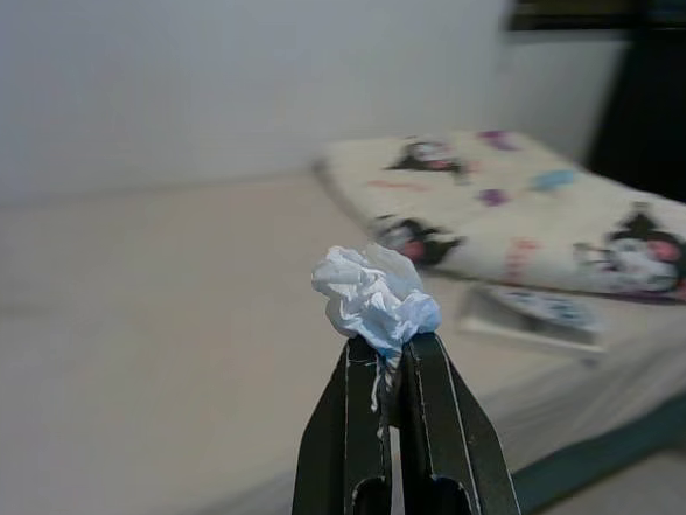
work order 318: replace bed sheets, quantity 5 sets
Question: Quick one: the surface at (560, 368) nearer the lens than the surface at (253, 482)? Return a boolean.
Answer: False

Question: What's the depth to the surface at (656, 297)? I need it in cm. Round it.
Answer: 80

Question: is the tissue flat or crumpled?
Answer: crumpled up

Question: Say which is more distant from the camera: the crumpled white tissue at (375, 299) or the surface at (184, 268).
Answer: surface at (184, 268)

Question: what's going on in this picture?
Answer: a black two-fingered gripper is holding a crumpled white tissue over a bed with a cartoon-print blanket or pillow on it.

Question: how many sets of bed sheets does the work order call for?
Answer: it calls for 5 sets.

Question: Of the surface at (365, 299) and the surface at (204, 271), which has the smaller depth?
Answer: surface at (365, 299)

